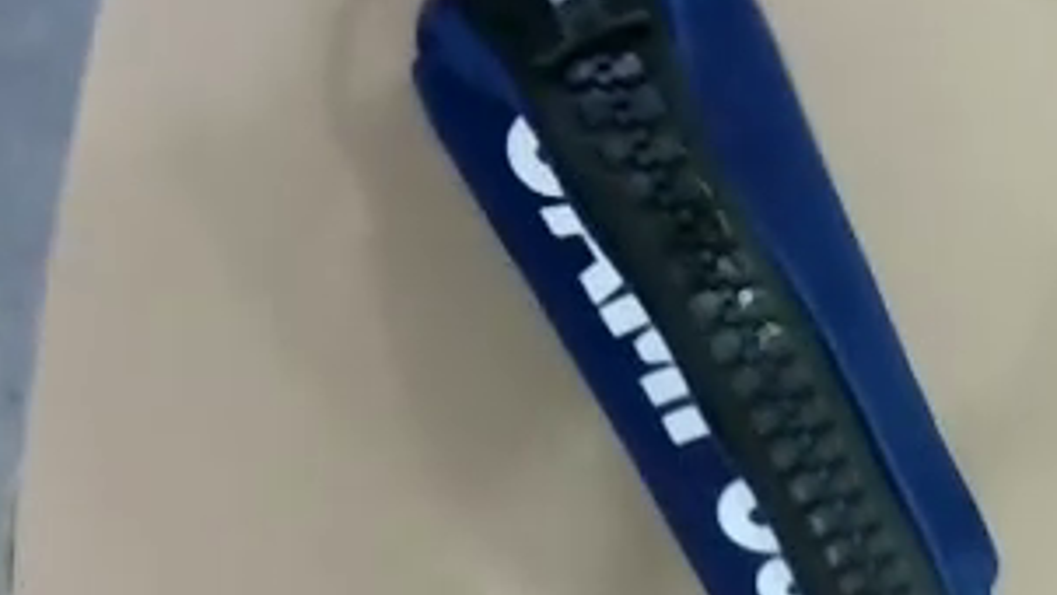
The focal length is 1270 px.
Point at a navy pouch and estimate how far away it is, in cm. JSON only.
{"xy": [607, 92], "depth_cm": 21.3}
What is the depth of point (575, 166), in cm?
21.5
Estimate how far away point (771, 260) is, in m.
0.223
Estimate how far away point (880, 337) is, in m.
0.318
